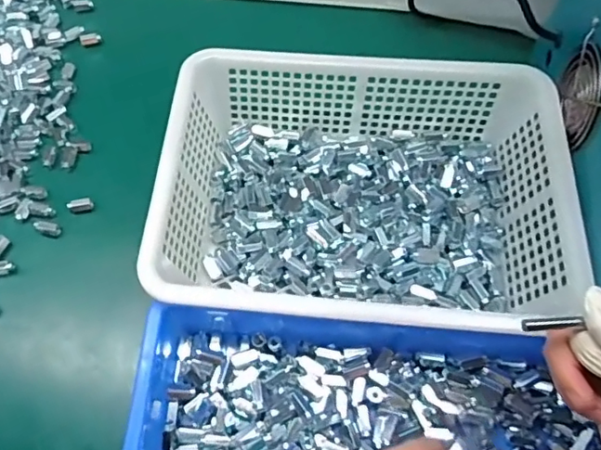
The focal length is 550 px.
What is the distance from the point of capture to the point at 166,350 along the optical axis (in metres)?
0.435

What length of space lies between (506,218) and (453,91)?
0.394 ft

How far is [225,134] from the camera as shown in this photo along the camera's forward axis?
0.524 m

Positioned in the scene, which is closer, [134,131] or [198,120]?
[198,120]

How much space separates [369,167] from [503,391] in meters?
0.218

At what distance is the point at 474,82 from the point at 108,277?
364 millimetres

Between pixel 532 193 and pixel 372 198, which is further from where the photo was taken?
pixel 372 198

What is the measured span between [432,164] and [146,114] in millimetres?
288

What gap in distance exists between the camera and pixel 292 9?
2.009 ft

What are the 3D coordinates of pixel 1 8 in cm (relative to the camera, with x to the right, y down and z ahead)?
(-33.4, -24.2, 58.2)

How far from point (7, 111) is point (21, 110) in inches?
0.52

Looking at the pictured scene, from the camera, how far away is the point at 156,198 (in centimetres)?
41.4

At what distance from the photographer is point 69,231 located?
0.492 metres

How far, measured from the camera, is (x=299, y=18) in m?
0.616

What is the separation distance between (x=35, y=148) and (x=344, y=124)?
301 millimetres

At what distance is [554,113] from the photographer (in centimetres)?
46.2

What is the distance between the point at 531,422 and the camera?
0.424 metres

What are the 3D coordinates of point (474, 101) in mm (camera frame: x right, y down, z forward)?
(155, -112, 502)

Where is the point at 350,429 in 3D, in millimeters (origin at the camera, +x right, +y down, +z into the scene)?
(36, 152, 423)

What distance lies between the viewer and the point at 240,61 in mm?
480

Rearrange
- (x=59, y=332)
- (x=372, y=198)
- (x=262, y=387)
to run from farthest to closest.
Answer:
1. (x=372, y=198)
2. (x=59, y=332)
3. (x=262, y=387)

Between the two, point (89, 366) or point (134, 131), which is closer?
point (89, 366)

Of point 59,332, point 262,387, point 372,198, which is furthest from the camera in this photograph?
point 372,198
